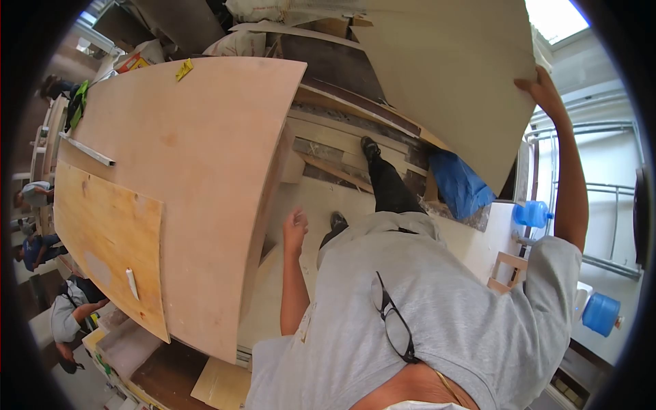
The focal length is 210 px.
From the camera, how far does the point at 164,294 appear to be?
2.091ft

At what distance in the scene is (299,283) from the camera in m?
0.539

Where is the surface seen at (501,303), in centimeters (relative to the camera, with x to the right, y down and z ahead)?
(20.1, 10.3, 16.9)

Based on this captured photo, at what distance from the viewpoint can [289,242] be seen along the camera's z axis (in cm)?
57.5

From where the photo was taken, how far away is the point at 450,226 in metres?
1.524

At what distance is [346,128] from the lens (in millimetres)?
1368

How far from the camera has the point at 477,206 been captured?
1081 mm

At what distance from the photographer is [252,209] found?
61.4cm

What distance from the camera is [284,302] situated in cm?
47.8

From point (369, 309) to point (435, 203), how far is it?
129.9cm

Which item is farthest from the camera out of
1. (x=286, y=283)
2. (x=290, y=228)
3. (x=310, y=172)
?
(x=310, y=172)

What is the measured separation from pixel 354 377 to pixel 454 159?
4.534 ft

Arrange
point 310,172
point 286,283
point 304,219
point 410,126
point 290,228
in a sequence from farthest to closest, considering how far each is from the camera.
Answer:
1. point 310,172
2. point 410,126
3. point 304,219
4. point 290,228
5. point 286,283

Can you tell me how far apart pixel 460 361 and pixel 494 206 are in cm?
191.4

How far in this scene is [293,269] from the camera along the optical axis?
21.32 inches

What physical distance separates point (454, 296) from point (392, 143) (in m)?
1.368

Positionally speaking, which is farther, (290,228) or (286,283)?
(290,228)

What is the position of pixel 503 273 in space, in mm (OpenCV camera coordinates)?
(1826, 609, 1595)

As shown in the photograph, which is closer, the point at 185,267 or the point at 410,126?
the point at 185,267

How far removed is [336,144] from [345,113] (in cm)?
24.2

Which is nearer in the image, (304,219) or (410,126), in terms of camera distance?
(304,219)

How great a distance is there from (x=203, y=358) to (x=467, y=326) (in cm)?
215.9

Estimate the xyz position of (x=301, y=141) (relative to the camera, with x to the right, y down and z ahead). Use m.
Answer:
(-0.210, -0.522, 1.405)
